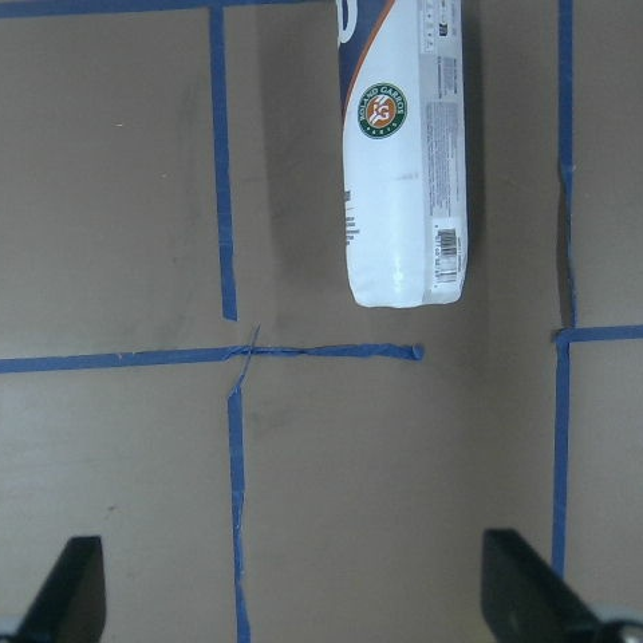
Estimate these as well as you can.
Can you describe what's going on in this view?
A mostly white package with a round Roland Garros logo lies on a brownish surface marked off with strips of blue tape. Some of the tape is twisted or has gaps, and two dark gripper fingers show at the bottom edge.
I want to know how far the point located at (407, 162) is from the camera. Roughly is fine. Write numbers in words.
thirty-six centimetres
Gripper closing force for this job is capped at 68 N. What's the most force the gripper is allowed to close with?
68 N
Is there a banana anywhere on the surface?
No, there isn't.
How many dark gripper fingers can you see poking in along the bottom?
Two
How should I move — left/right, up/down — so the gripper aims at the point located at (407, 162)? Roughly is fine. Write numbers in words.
eight centimetres to the right; thirteen centimetres up
